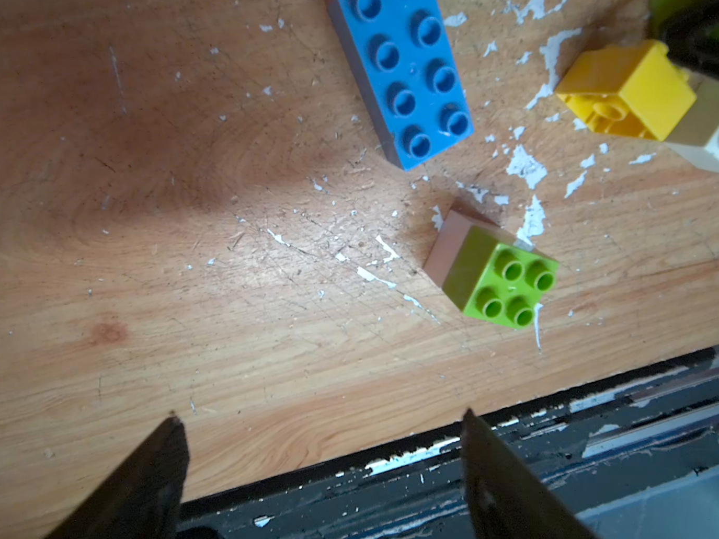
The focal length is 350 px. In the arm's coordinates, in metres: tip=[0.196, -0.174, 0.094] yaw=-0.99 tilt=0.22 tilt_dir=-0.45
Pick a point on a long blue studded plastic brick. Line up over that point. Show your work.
Long blue studded plastic brick: pixel (387, 14)
Going straight down, the gripper lands at: (287, 285)
Gap right in the picture ≈ 0.035 m
Gap up in the picture ≈ 0.105 m
Picture right, in the arm's axes = (cos(yaw), sin(yaw)) = (cos(-0.99), sin(-0.99)) = (0.549, -0.836)
Picture up, in the arm's axes = (-sin(yaw), cos(yaw)) = (0.836, 0.549)
Move = gap right * picture right + gap up * picture up = 0.035 * (0.549, -0.836) + 0.105 * (0.836, 0.549) = (0.107, 0.028) m
Target = tip + move = (0.196, -0.174) + (0.107, 0.028) = (0.303, -0.146) m
Distance to move = sqrt(0.107^2 + 0.028^2) = 0.111 m
Lined up before the move (within 0.02 m)? 0.111 >= 0.02, so no
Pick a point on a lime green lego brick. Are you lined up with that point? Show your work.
Lime green lego brick: pixel (499, 280)
Going straight down, the gripper lands at: (287, 285)
Gap right in the picture ≈ 0.081 m
Gap up in the picture ≈ 0.015 m
Picture right, in the arm's axes = (cos(yaw), sin(yaw)) = (cos(-0.99), sin(-0.99)) = (0.549, -0.836)
Picture up, in the arm's axes = (-sin(yaw), cos(yaw)) = (0.836, 0.549)
Move = gap right * picture right + gap up * picture up = 0.081 * (0.549, -0.836) + 0.015 * (0.836, 0.549) = (0.057, -0.059) m
Target = tip + move = (0.196, -0.174) + (0.057, -0.059) = (0.253, -0.233) m
Distance to move = sqrt(0.057^2 + (-0.059)^2) = 0.082 m
Lined up (within 0.02 m)? 0.082 >= 0.02, so no
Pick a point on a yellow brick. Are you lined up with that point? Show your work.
Yellow brick: pixel (624, 89)
Going straight down, the gripper lands at: (287, 285)
Gap right in the picture ≈ 0.123 m
Gap up in the picture ≈ 0.083 m
Picture right, in the arm's axes = (cos(yaw), sin(yaw)) = (cos(-0.99), sin(-0.99)) = (0.549, -0.836)
Picture up, in the arm's axes = (-sin(yaw), cos(yaw)) = (0.836, 0.549)
Move = gap right * picture right + gap up * picture up = 0.123 * (0.549, -0.836) + 0.083 * (0.836, 0.549) = (0.137, -0.057) m
Target = tip + move = (0.196, -0.174) + (0.137, -0.057) = (0.333, -0.231) m
Distance to move = sqrt(0.137^2 + (-0.057)^2) = 0.148 m
Lined up (within 0.02 m)? 0.148 >= 0.02, so no
